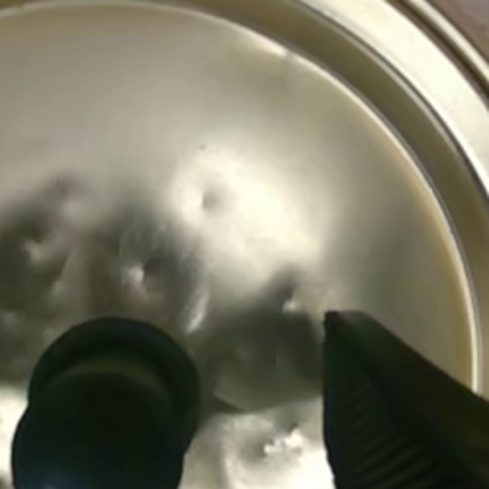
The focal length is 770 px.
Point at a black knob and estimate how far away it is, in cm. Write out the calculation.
Pixel: (108, 427)
Edges: (26, 405), (186, 452)
Size in the image = √((186 - 26)² + (452 - 405)²) = 167 px
True size ≈ 2.2 cm
Depth = focal length · true size / size in the image = 770 · 2.2 / 167 = 10.1 cm
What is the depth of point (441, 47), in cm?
13.2
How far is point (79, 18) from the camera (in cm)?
13.1
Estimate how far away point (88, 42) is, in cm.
13.1
